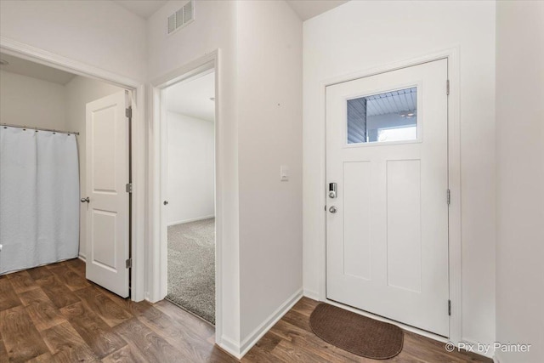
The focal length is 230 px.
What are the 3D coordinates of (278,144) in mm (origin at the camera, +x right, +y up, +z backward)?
(54, 319, -1939)

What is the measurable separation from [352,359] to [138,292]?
6.41ft

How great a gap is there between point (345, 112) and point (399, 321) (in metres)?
1.80

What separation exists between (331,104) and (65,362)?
108 inches

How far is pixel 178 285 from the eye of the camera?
252cm

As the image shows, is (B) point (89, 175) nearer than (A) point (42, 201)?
Yes

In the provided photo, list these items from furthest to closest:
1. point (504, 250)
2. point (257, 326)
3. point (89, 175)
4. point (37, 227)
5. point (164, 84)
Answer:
point (37, 227) > point (89, 175) > point (164, 84) > point (257, 326) > point (504, 250)

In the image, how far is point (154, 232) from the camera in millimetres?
2186

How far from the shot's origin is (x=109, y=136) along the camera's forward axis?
239 cm

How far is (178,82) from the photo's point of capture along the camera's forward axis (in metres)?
2.08

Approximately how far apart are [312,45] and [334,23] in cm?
26

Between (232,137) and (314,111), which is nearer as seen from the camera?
(232,137)

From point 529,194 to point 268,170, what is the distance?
4.81 feet

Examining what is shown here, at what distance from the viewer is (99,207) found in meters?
2.49

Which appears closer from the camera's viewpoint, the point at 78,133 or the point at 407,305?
the point at 407,305

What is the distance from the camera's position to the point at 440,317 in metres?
1.66

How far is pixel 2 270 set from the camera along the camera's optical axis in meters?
2.82

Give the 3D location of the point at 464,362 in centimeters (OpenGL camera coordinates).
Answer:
(123, -116, -145)

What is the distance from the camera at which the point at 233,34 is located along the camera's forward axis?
1.58 m

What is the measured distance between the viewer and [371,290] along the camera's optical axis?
195cm

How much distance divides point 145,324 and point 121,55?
7.73ft

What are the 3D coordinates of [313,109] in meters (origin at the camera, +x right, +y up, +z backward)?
(0.40, 0.71, -2.23)

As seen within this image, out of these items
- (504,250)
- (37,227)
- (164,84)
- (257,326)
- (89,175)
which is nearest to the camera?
(504,250)
